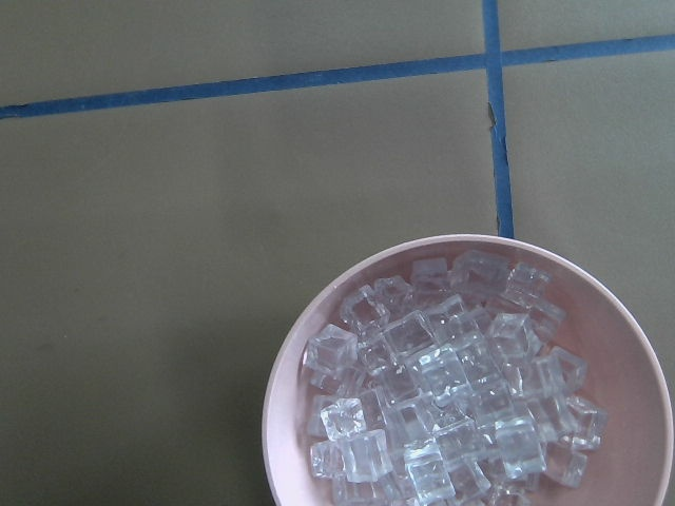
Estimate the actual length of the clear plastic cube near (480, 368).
0.029 metres
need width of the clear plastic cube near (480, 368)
0.016 metres
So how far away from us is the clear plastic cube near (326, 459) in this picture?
0.290 metres
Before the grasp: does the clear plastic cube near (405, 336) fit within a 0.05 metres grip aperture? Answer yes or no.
yes
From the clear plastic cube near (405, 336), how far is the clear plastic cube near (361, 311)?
0.031 metres
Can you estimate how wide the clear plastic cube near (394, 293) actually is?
0.026 metres
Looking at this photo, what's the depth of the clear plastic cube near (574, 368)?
0.287 metres
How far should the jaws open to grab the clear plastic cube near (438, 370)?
0.025 metres
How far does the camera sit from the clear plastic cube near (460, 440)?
0.279 metres
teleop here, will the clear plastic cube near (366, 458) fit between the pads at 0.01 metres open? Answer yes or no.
no
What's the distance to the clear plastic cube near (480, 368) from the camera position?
0.275 metres
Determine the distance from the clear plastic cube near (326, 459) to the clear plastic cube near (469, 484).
0.087 metres
